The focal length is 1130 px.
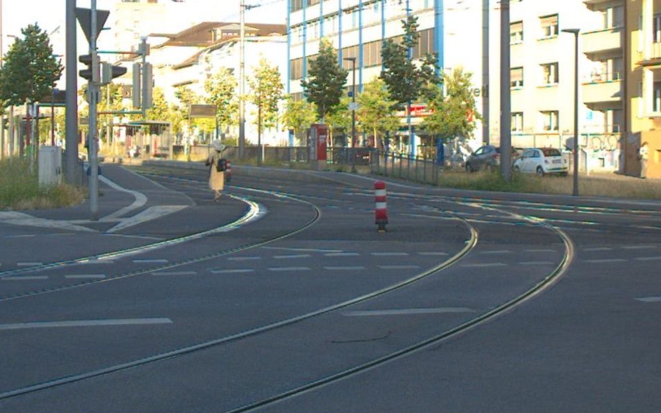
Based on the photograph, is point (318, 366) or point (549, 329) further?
point (549, 329)

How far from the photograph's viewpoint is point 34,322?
982cm

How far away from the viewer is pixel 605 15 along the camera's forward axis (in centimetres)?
6501

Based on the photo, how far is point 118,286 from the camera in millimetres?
12128

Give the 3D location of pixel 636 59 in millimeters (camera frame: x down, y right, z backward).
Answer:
(-6891, 14981, -56002)

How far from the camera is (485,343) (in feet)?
28.8

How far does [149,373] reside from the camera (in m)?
7.61

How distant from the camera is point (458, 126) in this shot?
71.5 meters

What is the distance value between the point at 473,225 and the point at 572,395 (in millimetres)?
13374

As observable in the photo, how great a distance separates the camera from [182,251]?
16008 millimetres

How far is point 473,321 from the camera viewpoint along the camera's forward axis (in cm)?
990

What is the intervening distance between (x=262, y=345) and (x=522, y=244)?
338 inches

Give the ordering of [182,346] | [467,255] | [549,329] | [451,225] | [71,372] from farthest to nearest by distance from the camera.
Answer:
[451,225] → [467,255] → [549,329] → [182,346] → [71,372]

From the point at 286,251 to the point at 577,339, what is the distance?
24.0ft

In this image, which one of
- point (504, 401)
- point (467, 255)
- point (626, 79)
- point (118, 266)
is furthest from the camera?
point (626, 79)

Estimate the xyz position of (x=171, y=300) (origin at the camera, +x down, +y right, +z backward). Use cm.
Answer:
(87, -154, -1096)

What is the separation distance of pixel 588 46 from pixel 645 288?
5524cm

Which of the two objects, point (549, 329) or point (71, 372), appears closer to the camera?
point (71, 372)

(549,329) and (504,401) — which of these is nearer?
(504,401)

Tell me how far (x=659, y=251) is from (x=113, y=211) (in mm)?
13035

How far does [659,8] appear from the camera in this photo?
5882 cm

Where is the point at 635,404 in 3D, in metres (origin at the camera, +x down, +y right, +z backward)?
(1.08, 1.75, -6.69)

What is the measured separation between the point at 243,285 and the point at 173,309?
73.7 inches
